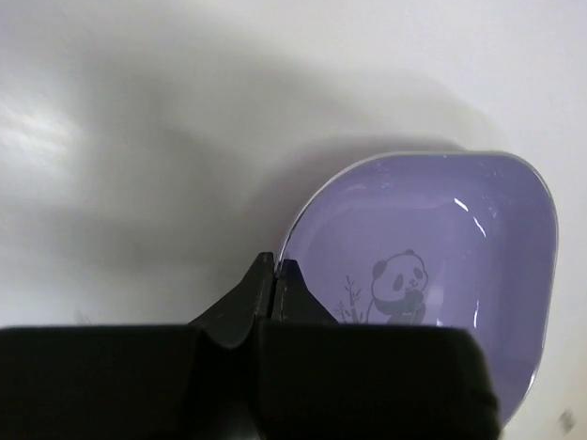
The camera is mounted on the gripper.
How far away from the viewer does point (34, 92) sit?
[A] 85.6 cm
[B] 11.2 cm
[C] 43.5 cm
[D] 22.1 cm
[B] 11.2 cm

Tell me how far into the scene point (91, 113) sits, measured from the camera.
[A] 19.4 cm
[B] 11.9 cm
[B] 11.9 cm

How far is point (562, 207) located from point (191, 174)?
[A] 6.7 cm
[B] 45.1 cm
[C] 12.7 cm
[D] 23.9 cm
[D] 23.9 cm

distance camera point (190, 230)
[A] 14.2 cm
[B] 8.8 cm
[A] 14.2 cm

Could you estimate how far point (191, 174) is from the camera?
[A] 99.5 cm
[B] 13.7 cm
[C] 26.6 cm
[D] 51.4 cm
[B] 13.7 cm

